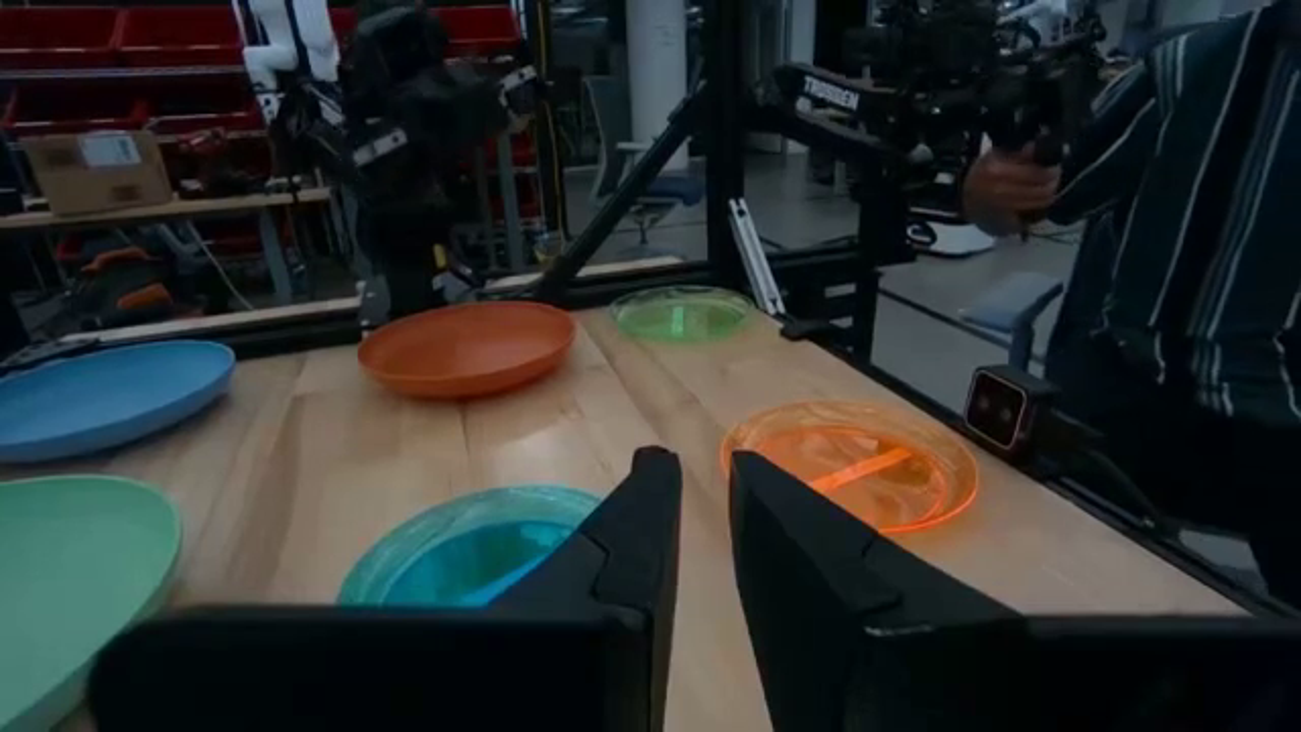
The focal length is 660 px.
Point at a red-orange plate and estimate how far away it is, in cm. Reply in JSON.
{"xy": [462, 352], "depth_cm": 64.6}
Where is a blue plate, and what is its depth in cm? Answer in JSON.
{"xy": [88, 403], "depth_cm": 55.5}
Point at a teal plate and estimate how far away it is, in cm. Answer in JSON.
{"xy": [88, 525], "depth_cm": 38.2}
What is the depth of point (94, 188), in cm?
219.5
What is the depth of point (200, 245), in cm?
281.2
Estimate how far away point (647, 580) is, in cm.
6.4
